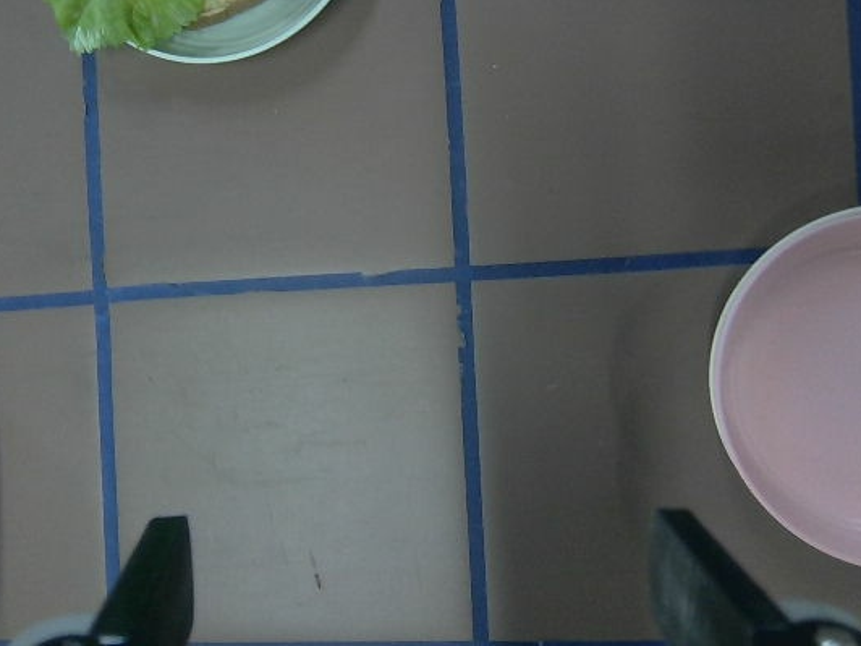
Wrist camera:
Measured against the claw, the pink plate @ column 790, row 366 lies right.
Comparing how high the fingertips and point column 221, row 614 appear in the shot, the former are higher.
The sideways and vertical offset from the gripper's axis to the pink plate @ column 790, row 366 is 24.5 cm right and 3.9 cm down.
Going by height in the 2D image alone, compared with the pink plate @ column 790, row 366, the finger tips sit lower.
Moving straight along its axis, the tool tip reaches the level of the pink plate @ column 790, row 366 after 28.8 cm.
